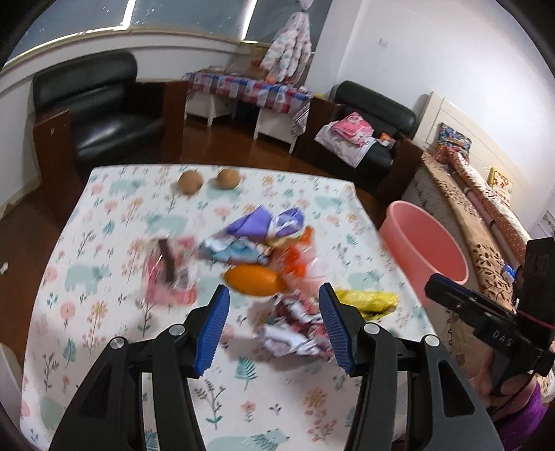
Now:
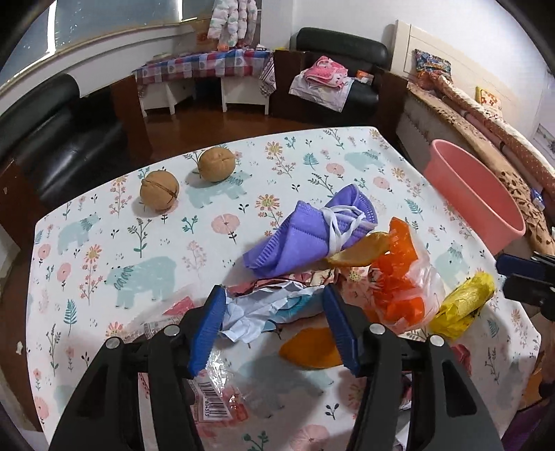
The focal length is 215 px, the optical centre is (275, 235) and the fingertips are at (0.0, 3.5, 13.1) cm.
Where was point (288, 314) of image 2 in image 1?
[237, 253]
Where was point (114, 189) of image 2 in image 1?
[161, 171]
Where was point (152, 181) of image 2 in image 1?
[188, 175]
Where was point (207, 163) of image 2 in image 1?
[223, 176]
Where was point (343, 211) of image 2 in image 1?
[285, 216]
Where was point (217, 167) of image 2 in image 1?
[228, 180]
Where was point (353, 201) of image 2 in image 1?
[294, 214]
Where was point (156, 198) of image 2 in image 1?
[187, 186]
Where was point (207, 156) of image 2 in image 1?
[224, 172]
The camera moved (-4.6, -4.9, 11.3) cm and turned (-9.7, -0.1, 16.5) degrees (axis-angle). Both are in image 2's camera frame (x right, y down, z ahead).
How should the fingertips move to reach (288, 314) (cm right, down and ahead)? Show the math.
Same point in image 1: (237, 253)
Lens distortion: small
With the camera's turn undone = (237, 253) rotated by (9.7, 0.1, -16.5) degrees = (239, 227)
Parallax in y = 227 − 314 = -87 px
Pixels from centre = 227 − 235 = -8 px
Depth = (focal length × move down − pixels from centre × move ahead) ÷ parallax = (215 × (-4.9) − (-8) × 11.3) ÷ (-87) = (-1053.5 − (-90.4)) ÷ (-87) = -963.1 ÷ (-87) = 11.1 cm
Right of the camera ≈ 0.7 cm
Down from the camera ≈ 4.2 cm
From the fingertips = (right, down, depth) − fingertips = (0.7, 4.2, 11.1) − (0.0, 3.5, 13.1) = (0.7, 0.7, -2.0) cm
Between the fingers? yes
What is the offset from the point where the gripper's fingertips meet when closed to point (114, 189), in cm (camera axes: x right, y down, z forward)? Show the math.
Same point in image 1: (161, 171)
Lens distortion: too large to triangulate
Estimated depth ≈ 17.8 cm
Right of the camera ≈ -17.2 cm
Down from the camera ≈ -4.9 cm
From the fingertips = (right, down, depth) − fingertips = (-17.2, -4.9, 17.8) − (0.0, 3.5, 13.1) = (-17.2, -8.4, 4.7) cm
Between the fingers? no
